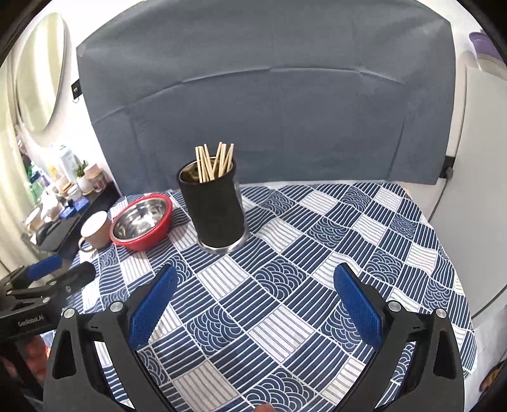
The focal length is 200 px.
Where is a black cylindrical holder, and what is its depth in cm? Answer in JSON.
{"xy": [214, 202], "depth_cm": 31.4}
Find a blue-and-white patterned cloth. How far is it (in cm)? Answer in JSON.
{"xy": [256, 325], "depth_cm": 26.3}
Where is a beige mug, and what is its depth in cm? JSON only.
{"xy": [95, 229], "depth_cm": 38.0}
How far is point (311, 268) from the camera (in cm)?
33.0
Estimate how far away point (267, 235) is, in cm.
40.0
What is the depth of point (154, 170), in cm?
54.1
